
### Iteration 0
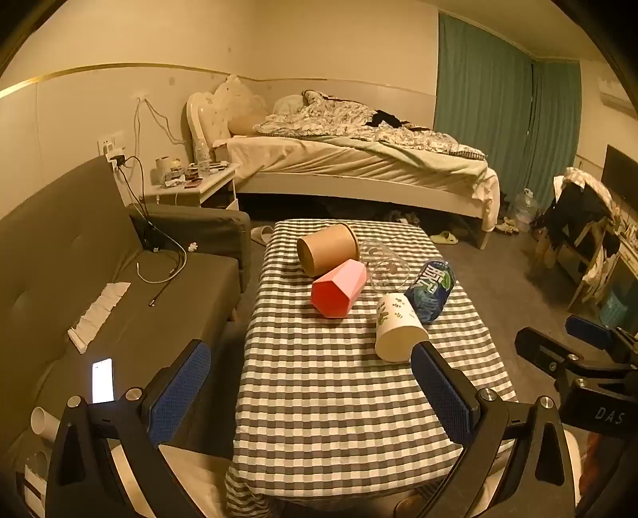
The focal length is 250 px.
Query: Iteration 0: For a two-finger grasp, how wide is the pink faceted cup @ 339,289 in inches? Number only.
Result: 2.3

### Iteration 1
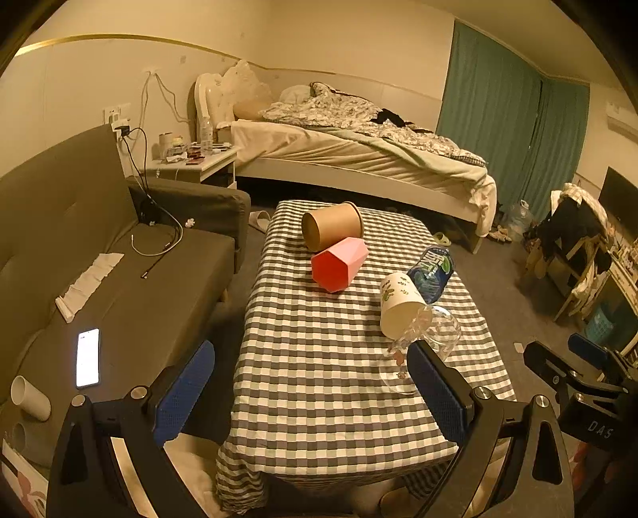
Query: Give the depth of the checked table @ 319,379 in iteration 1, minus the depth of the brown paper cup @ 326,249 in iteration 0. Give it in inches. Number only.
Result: -5.8
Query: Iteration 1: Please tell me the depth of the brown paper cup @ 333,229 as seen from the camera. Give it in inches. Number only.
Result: 16.2
